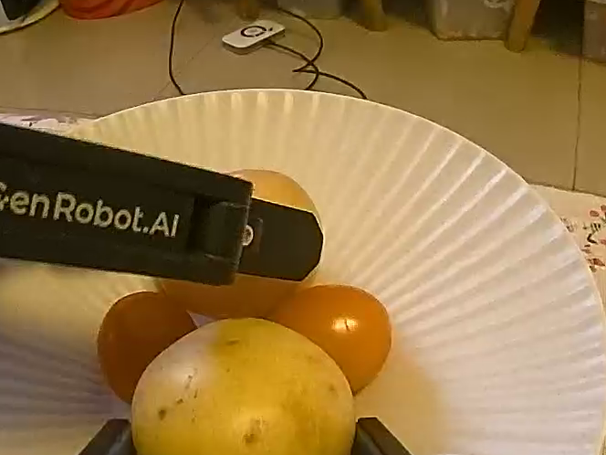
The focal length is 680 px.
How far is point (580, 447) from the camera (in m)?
0.13
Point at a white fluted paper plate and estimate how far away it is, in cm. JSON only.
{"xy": [499, 371], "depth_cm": 16.4}
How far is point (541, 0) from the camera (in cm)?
90.9
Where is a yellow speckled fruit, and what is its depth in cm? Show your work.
Location: (245, 412)
Endpoints: (131, 420), (354, 420)
Span in pixels = 354 - 131 = 223 px
Physical span ~ 4.2 cm
Distance = focal length * physical span / span in pixels = 680 * 4.2 / 223 = 12.8 cm
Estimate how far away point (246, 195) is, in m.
0.12
